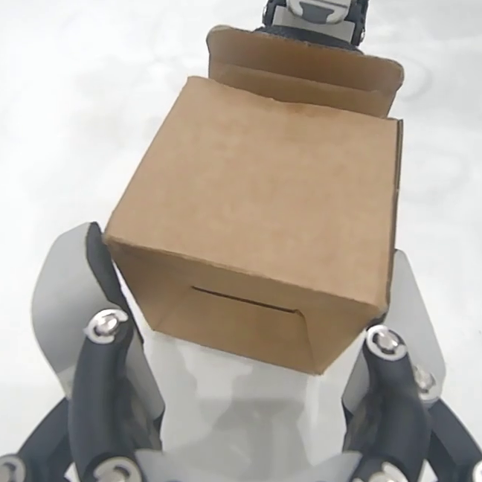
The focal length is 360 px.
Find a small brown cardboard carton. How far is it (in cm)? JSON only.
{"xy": [250, 234], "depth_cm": 9.3}
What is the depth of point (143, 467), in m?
0.060
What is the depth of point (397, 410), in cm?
7.4
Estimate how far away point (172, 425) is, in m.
0.146
